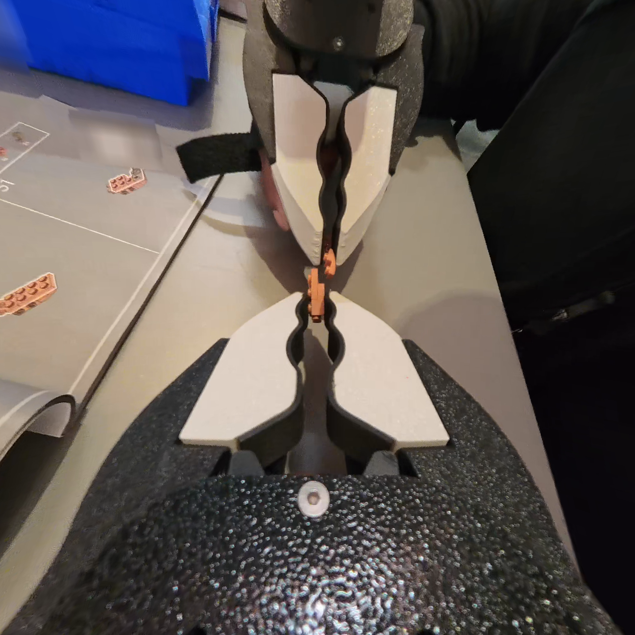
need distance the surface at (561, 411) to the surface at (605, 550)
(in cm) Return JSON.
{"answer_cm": 7.7}
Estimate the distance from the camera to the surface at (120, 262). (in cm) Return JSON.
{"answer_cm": 15.4}
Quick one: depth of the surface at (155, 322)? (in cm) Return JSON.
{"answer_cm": 14.9}
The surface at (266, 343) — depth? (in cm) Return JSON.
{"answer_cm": 9.2}
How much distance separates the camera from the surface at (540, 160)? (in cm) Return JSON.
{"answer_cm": 23.2}
